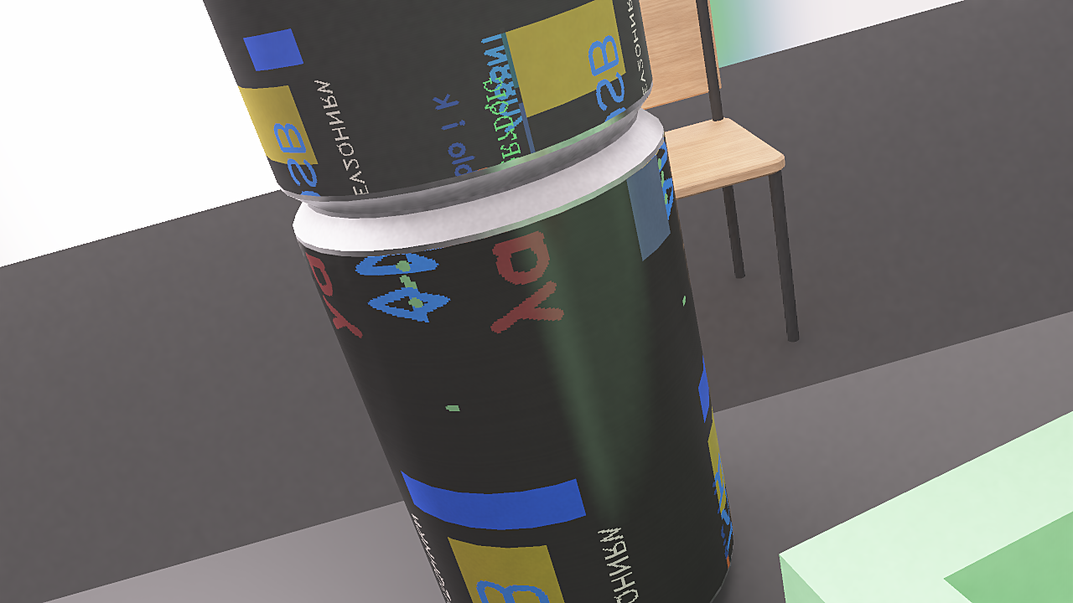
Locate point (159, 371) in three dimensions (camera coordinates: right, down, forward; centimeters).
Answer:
(-125.2, 23.3, 263.4)

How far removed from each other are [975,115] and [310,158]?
3292 mm

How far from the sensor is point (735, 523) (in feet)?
0.66

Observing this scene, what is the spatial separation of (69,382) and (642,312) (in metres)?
3.08

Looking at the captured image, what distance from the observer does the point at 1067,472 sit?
94 millimetres

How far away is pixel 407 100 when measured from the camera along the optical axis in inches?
4.57

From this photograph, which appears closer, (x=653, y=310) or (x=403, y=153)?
(x=403, y=153)

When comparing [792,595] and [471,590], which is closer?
[792,595]

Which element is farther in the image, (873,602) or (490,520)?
(490,520)

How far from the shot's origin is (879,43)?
161.81 inches

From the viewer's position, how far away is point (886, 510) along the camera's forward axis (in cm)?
9.6

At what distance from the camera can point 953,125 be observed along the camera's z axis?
9.404 feet

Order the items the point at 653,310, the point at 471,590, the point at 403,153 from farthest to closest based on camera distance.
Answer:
the point at 471,590, the point at 653,310, the point at 403,153

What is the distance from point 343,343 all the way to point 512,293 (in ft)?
0.14

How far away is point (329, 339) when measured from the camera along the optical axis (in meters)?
2.53

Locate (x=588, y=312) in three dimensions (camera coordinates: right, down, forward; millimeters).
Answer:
(9, 2, 134)

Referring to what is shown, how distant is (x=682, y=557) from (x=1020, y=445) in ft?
0.26

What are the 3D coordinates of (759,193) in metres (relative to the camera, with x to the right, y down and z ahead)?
(0.774, -0.376, 2.744)

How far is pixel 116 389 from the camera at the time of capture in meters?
2.59

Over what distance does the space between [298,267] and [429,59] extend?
3.24 metres

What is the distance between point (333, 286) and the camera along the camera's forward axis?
13.9cm

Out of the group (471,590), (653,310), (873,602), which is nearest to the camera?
(873,602)

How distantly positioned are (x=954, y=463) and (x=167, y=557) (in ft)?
6.13
